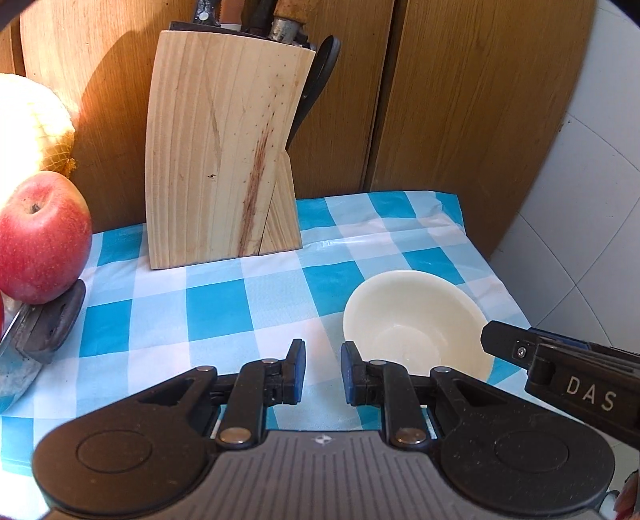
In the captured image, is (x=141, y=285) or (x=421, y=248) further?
(x=421, y=248)

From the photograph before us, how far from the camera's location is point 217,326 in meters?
0.234

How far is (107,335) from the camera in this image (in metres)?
0.209

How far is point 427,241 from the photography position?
33.5 centimetres

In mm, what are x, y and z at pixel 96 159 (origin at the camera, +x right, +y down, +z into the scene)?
(-233, -122, 222)

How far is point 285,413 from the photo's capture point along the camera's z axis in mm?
192

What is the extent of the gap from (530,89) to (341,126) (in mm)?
299

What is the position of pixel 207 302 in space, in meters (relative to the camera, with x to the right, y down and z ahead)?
(-0.101, 0.021, 0.247)

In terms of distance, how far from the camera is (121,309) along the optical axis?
0.229m

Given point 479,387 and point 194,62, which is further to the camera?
point 194,62

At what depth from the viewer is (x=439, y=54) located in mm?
239

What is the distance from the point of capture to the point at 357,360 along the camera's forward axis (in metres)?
0.121

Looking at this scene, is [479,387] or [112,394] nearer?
[479,387]

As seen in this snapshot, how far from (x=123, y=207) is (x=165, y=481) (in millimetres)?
331

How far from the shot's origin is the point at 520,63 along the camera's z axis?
252 millimetres

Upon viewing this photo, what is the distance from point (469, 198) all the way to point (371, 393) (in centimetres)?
43.5

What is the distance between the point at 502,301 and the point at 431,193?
0.188 m

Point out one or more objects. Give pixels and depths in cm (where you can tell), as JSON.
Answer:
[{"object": "knife handle", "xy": [52, 324]}, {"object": "red apple", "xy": [42, 236]}, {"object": "netted fruit", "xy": [28, 120]}, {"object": "cream bowl", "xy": [416, 316]}, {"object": "wooden knife block", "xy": [224, 156], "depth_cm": 20.6}, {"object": "blue-and-white checked cloth", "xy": [224, 304], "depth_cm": 24.9}]
